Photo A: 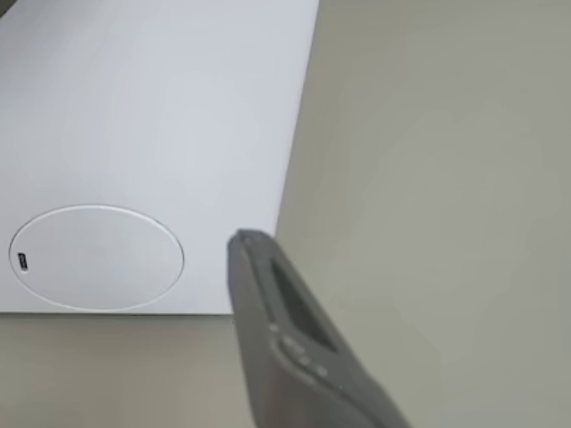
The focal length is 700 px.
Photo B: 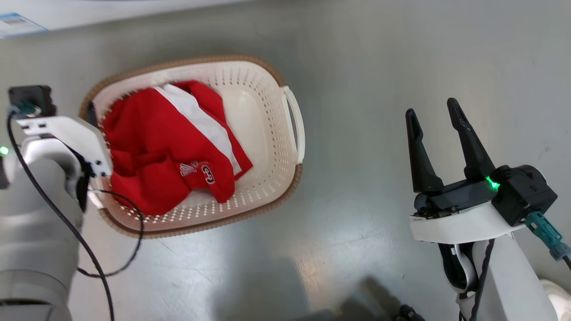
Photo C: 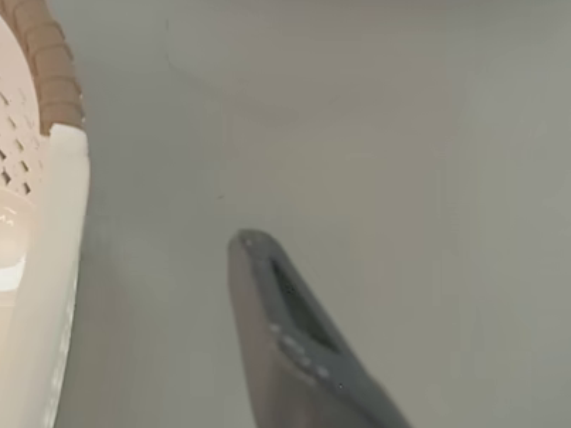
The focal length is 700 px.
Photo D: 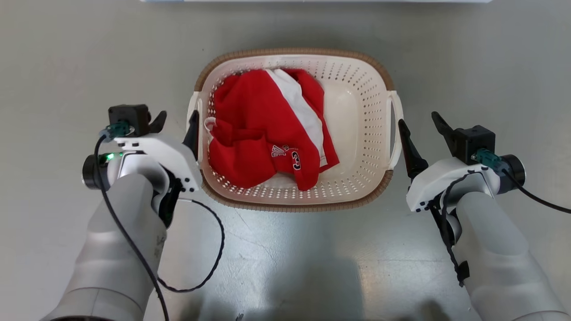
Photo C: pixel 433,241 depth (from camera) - 12.3 inches
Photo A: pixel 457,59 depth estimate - 27.5 inches
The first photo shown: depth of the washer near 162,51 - 11.8 inches
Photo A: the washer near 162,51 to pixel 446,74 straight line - 17.2 inches
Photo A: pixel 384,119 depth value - 25.2 inches
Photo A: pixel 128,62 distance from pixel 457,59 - 18.2 inches
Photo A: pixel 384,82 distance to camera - 26.5 inches
